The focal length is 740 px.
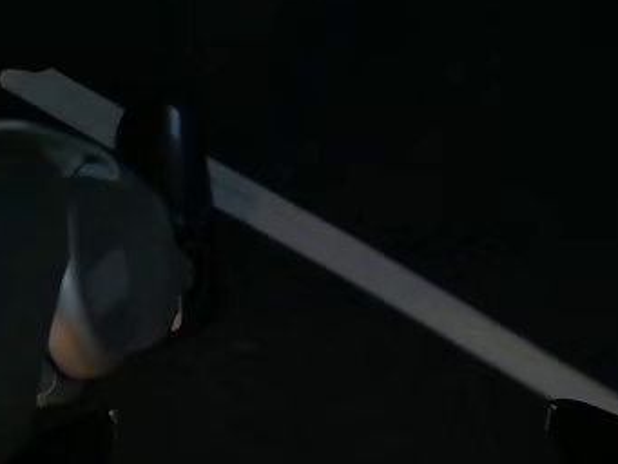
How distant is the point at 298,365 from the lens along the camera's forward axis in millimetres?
551

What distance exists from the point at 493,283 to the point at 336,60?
20.1 cm

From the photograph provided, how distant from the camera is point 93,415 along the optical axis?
0.316ft

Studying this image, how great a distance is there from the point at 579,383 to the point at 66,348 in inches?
17.36

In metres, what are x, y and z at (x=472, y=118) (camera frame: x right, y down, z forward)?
(0.118, -0.082, 0.552)

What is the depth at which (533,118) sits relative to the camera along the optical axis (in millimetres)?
556

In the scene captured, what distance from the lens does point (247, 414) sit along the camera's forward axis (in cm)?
55.1

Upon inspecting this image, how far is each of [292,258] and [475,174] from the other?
148mm

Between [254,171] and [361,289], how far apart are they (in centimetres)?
11.8

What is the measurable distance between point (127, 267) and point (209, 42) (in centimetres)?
30.9

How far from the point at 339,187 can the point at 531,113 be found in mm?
150

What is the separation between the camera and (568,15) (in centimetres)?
55.4

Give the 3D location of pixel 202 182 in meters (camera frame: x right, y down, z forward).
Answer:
(-0.075, -0.035, 0.517)

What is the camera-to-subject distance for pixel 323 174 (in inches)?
21.54

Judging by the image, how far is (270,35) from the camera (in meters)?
0.538

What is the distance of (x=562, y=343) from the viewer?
56.3 cm

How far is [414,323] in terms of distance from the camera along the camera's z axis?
1.822ft

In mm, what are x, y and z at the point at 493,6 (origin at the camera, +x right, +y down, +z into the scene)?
(131, -160, 549)
